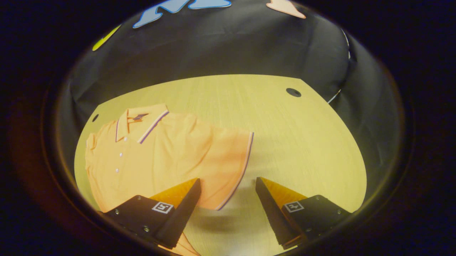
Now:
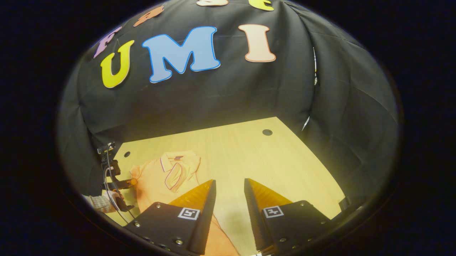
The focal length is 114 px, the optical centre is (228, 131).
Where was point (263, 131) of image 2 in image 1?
[288, 90]
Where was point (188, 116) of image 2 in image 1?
[174, 59]
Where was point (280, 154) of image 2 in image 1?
[319, 130]
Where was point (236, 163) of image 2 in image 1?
[239, 133]
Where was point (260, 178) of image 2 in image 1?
[291, 175]
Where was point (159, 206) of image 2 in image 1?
on the gripper
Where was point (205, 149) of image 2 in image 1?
[185, 104]
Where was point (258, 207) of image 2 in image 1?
on the gripper
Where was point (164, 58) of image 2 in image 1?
out of view
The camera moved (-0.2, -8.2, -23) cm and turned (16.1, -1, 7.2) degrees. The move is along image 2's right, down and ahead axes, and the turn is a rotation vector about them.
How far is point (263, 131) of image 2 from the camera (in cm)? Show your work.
Same point in image 1: (288, 90)
Lens distortion: too large to triangulate
Depth by eye ≈ 57.7 cm
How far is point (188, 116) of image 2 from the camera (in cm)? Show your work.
Same point in image 1: (174, 59)
Lens distortion: too large to triangulate
Depth by eye ≈ 60.5 cm
